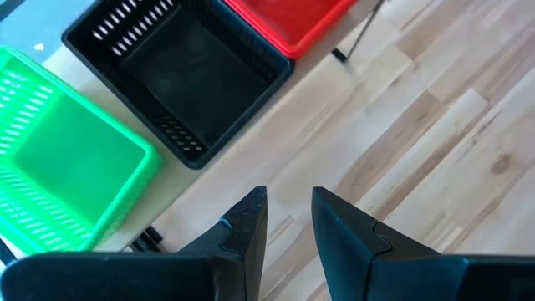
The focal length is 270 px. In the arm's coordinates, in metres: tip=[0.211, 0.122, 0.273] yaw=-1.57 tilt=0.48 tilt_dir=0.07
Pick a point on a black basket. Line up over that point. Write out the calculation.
Black basket: pixel (175, 53)
Where the gripper would land: (284, 191)
Gap right in the picture: about -0.109 m
Gap up in the picture: about 0.139 m
Picture right, in the arm's axes = (cos(yaw), sin(yaw)) = (cos(-1.57), sin(-1.57)) = (0.001, -1.000)
Picture up, in the arm's axes = (-sin(yaw), cos(yaw)) = (1.000, 0.001)
Move = gap right * picture right + gap up * picture up = -0.109 * (0.001, -1.000) + 0.139 * (1.000, 0.001) = (0.139, 0.109) m
Goal = tip + move = (0.211, 0.122) + (0.139, 0.109) = (0.350, 0.231) m
Length of the move = sqrt(0.139^2 + 0.109^2) = 0.177 m
Lined up already (within 0.02 m)? 0.177 >= 0.02, so no
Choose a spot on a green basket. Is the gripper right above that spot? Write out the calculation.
Green basket: pixel (80, 165)
Where the gripper would land: (284, 191)
Gap right in the picture: about -0.196 m
Gap up in the picture: about 0.027 m
Picture right, in the arm's axes = (cos(yaw), sin(yaw)) = (cos(-1.57), sin(-1.57)) = (0.001, -1.000)
Picture up, in the arm's axes = (-sin(yaw), cos(yaw)) = (1.000, 0.001)
Move = gap right * picture right + gap up * picture up = -0.196 * (0.001, -1.000) + 0.027 * (1.000, 0.001) = (0.027, 0.196) m
Goal = tip + move = (0.211, 0.122) + (0.027, 0.196) = (0.238, 0.318) m
Length of the move = sqrt(0.027^2 + 0.196^2) = 0.198 m
Lined up (within 0.02 m)? 0.198 >= 0.02, so no
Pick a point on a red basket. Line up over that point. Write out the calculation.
Red basket: pixel (292, 22)
Where the gripper would land: (284, 191)
Gap right in the picture: about 0.008 m
Gap up in the picture: about 0.165 m
Picture right, in the arm's axes = (cos(yaw), sin(yaw)) = (cos(-1.57), sin(-1.57)) = (0.001, -1.000)
Picture up, in the arm's axes = (-sin(yaw), cos(yaw)) = (1.000, 0.001)
Move = gap right * picture right + gap up * picture up = 0.008 * (0.001, -1.000) + 0.165 * (1.000, 0.001) = (0.165, -0.008) m
Goal = tip + move = (0.211, 0.122) + (0.165, -0.008) = (0.376, 0.114) m
Length of the move = sqrt(0.165^2 + (-0.008)^2) = 0.165 m
Lined up already (within 0.02 m)? 0.165 >= 0.02, so no
